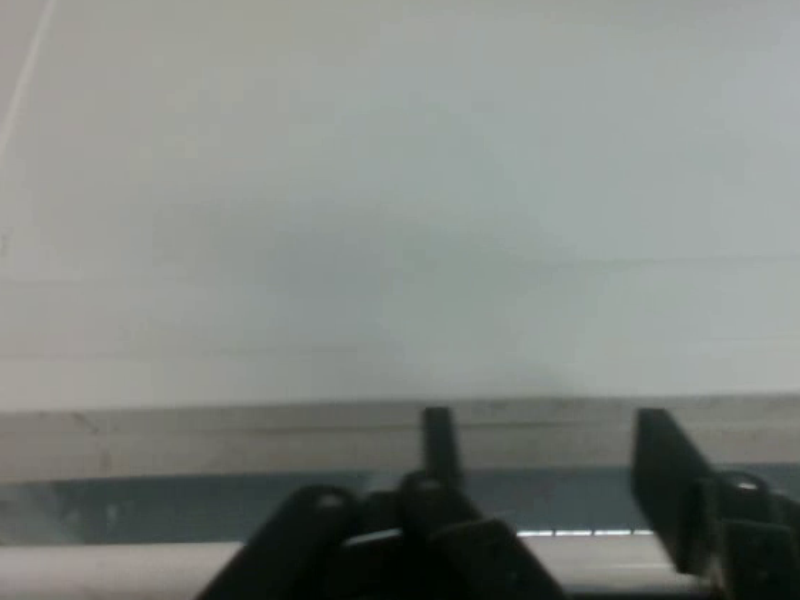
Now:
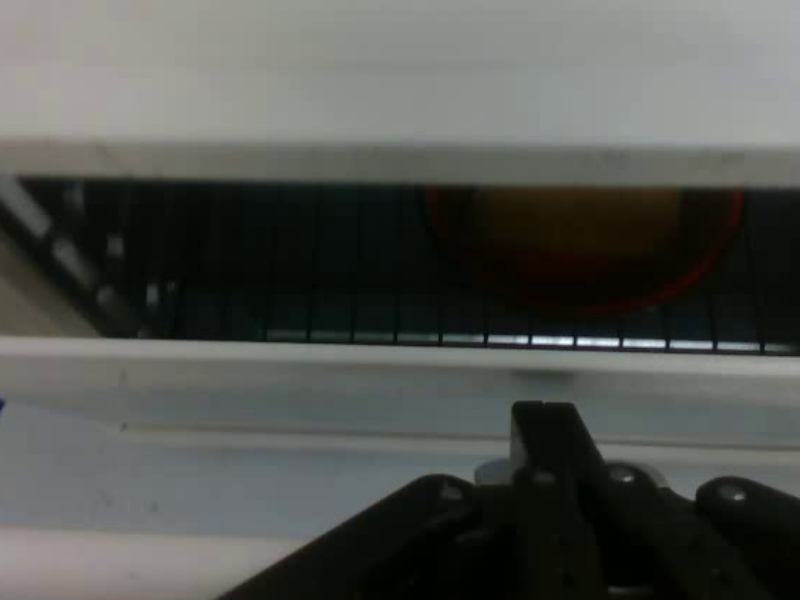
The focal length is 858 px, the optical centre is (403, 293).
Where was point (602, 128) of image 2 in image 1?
[419, 390]
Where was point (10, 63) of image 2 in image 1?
[26, 359]
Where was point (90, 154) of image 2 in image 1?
[78, 420]
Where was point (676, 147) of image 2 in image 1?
[466, 401]
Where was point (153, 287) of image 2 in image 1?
[117, 502]
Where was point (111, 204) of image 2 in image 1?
hidden
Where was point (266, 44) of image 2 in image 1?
[201, 340]
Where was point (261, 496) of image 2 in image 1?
out of view
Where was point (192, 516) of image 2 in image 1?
out of view
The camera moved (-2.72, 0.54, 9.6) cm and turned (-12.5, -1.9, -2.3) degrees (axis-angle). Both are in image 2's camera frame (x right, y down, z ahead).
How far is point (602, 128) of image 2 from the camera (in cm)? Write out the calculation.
Same point in image 1: (419, 390)
Lens distortion: small
Corrected for the turn = (419, 390) rotated by (12.5, 1.9, 2.3) degrees = (447, 203)
Parallax in x = 447 - 602 = -155 px
Pixels from centre = 447 - 403 = 44 px
Depth = (focal length * move right - pixels from centre * move ahead) / parallax = (858 * (-2.72) - 44 * 9.6) / (-155) = (-2333.76 - 422.4) / (-155) = -2756.16 / (-155) = 17.8 cm
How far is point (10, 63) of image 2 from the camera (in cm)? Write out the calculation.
Same point in image 1: (26, 359)
Lens distortion: small
Corrected for the turn = (26, 359) rotated by (12.5, 1.9, 2.3) degrees = (58, 157)
Parallax in y = 157 - 63 = 94 px
Pixels from centre = 157 - 293 = -136 px
Depth = (focal length * move down - pixels from centre * move ahead) / parallax = (858 * 0.54 - (-136) * 9.6) / 94 = (463.32 - (-1305.6)) / 94 = 1768.92 / 94 = 18.8 cm
